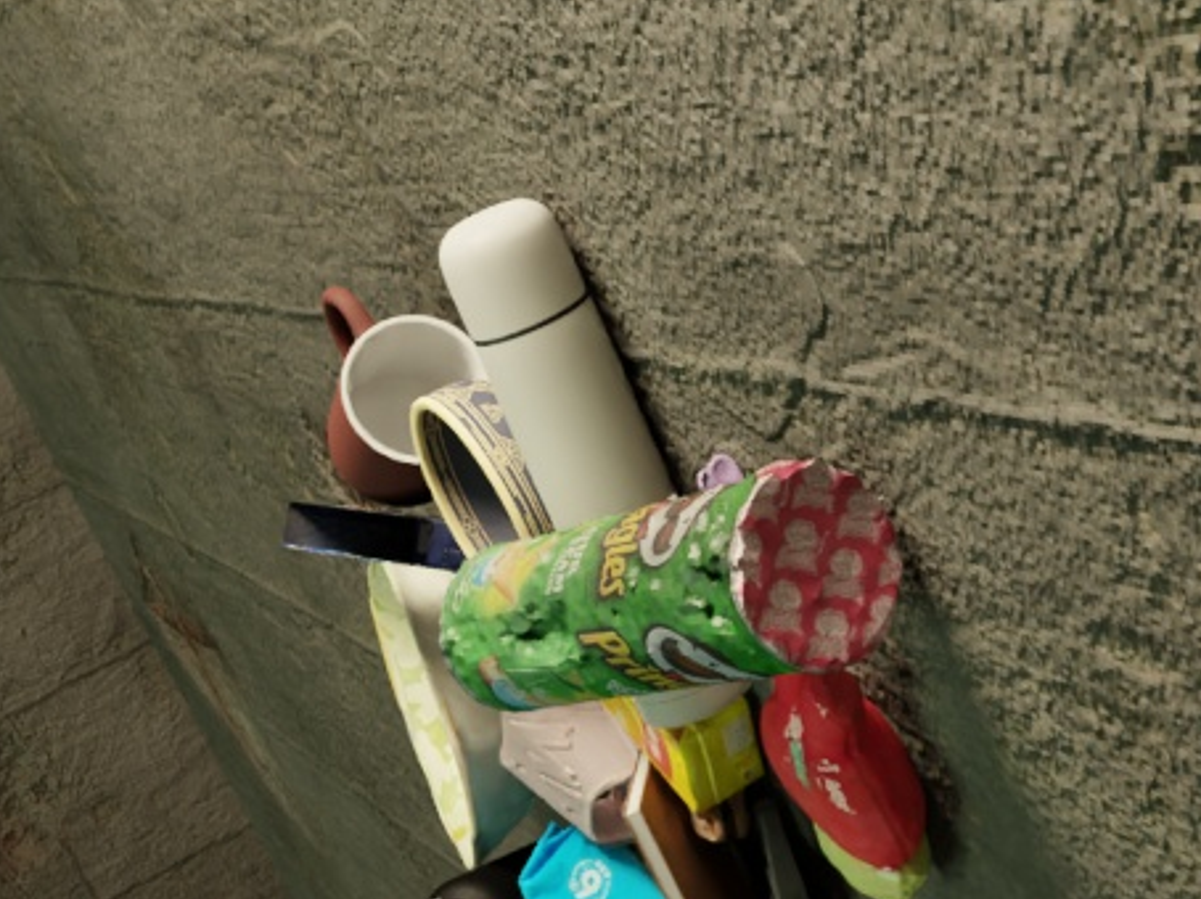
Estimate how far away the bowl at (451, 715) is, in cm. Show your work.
Opposite edges: (394, 563), (502, 850)
True size across the line of sight ≈ 17.5 cm
Size in the image = sqrt((502 - 394)^2 + (850 - 563)^2) = 307 px
Focal length ≈ 2430 px
Depth = focal length * true size / size in the image = 2430 * 17.5 / 307 = 138.5 cm
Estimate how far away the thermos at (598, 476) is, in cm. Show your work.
Opposite edges: (479, 211), (708, 716)
True size across the line of sight ≈ 23.0 cm
Size in the image = sqrt((708 - 479)^2 + (716 - 211)^2) = 554 px
Depth = focal length * true size / size in the image = 2430 * 23.0 / 554 = 100.9 cm
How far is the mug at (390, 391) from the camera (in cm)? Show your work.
Opposite edges: (399, 315), (399, 506)
True size across the line of sight ≈ 9.3 cm
Size in the image = 506 - 315 = 191 px
Depth = focal length * true size / size in the image = 2430 * 9.3 / 191 = 118.3 cm
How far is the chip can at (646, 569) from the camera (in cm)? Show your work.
Opposite edges: (441, 636), (901, 551)
True size across the line of sight ≈ 17.5 cm
Size in the image = sqrt((901 - 441)^2 + (636 - 551)^2) = 468 px
Depth = focal length * true size / size in the image = 2430 * 17.5 / 468 = 90.9 cm
